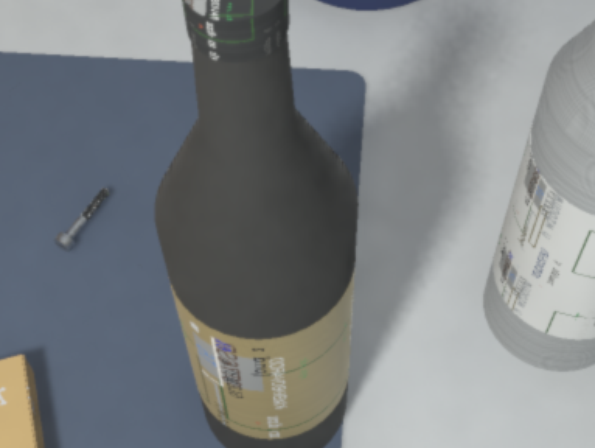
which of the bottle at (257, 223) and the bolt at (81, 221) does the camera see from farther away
bolt
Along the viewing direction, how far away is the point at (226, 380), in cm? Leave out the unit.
42.8
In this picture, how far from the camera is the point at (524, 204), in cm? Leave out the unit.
45.3
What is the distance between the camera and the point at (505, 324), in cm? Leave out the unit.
53.0
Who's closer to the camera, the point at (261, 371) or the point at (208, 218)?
point at (208, 218)
